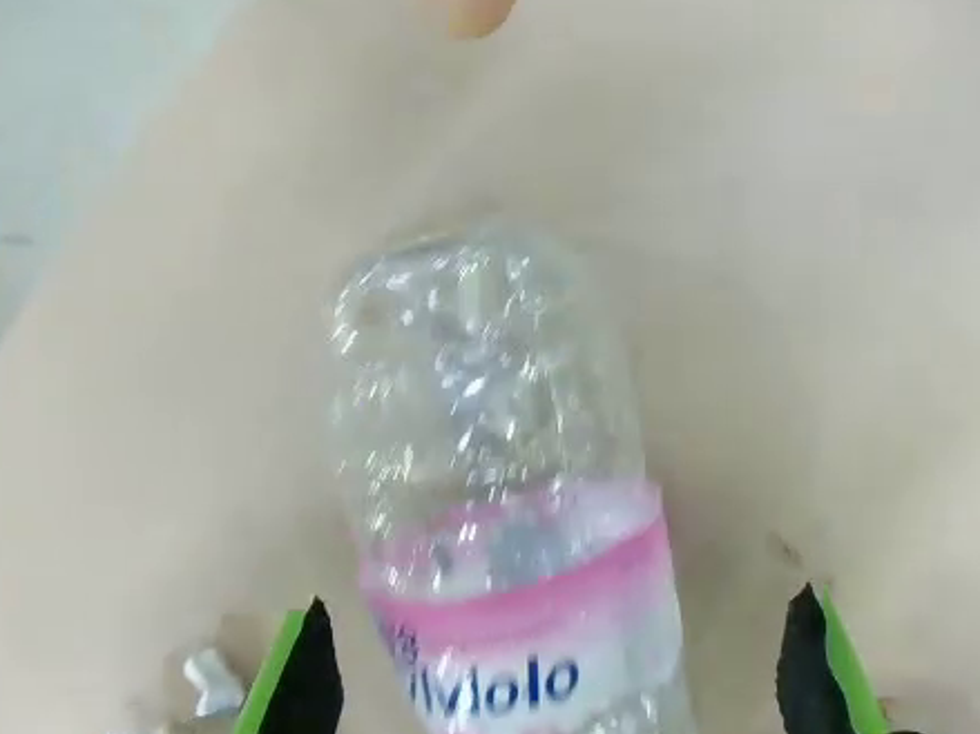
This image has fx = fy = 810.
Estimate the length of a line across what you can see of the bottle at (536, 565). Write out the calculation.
Actual size ≈ 5.6 cm
Opposite edges: (369, 605), (668, 534)
Size in the image = √((668 - 369)² + (605 - 534)²) = 307 px
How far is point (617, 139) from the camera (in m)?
0.156
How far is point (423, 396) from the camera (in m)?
0.126
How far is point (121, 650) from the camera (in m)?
0.209
